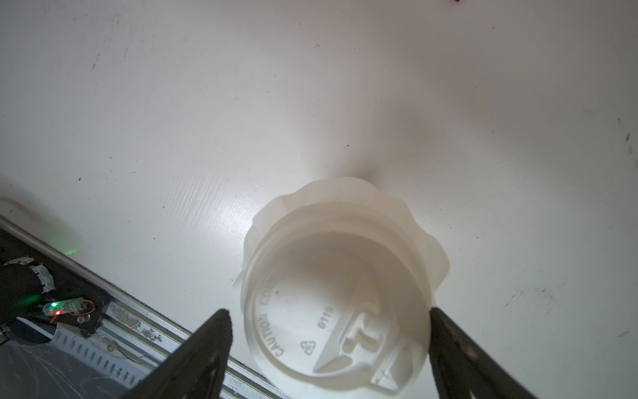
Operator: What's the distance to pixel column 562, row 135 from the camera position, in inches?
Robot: 10.0
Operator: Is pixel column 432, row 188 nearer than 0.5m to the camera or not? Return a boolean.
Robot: true
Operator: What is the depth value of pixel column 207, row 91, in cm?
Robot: 26.1
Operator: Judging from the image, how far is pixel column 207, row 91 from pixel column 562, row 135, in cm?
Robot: 41.1
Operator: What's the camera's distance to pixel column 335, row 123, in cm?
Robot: 26.1
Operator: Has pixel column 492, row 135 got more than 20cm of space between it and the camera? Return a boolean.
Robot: true
